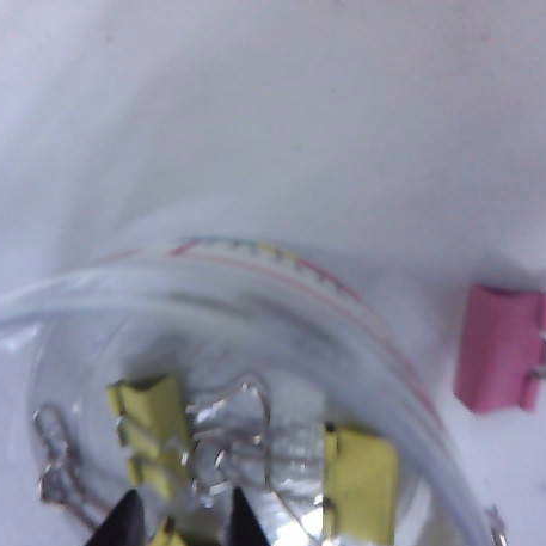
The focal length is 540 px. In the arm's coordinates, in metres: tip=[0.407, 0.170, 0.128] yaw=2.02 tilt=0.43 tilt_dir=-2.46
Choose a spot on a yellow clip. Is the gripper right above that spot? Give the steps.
Yellow clip: pixel (361, 466)
Going straight down, the gripper lands at: (221, 418)
Error right in the picture ≈ 0.033 m
Error up in the picture ≈ -0.007 m
Picture right, in the arm's axes = (cos(yaw), sin(yaw)) = (cos(2.02), sin(2.02)) = (-0.434, 0.901)
Picture up, in the arm's axes = (-sin(yaw), cos(yaw)) = (-0.901, -0.434)
Move = error right × picture right + error up × picture up = 0.033 × (-0.434, 0.901) + (-0.007) × (-0.901, -0.434) = (-0.008, 0.033) m
Target = tip + move = (0.407, 0.170) + (-0.008, 0.033) = (0.399, 0.203) m
Length of the move = √((-0.008)² + 0.033²) = 0.034 m
Lined up (within 0.02 m)? 0.034 ≥ 0.02, so no
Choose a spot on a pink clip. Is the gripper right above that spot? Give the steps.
Pink clip: pixel (502, 351)
Going straight down, the gripper lands at: (221, 418)
Error right in the picture ≈ 0.060 m
Error up in the picture ≈ 0.021 m
Picture right, in the arm's axes = (cos(yaw), sin(yaw)) = (cos(2.02), sin(2.02)) = (-0.434, 0.901)
Picture up, in the arm's axes = (-sin(yaw), cos(yaw)) = (-0.901, -0.434)
Move = error right × picture right + error up × picture up = 0.060 × (-0.434, 0.901) + 0.021 × (-0.901, -0.434) = (-0.045, 0.045) m
Target = tip + move = (0.407, 0.170) + (-0.045, 0.045) = (0.362, 0.215) m
Length of the move = √((-0.045)² + 0.045²) = 0.064 m
Lined up (within 0.02 m)? 0.064 ≥ 0.02, so no
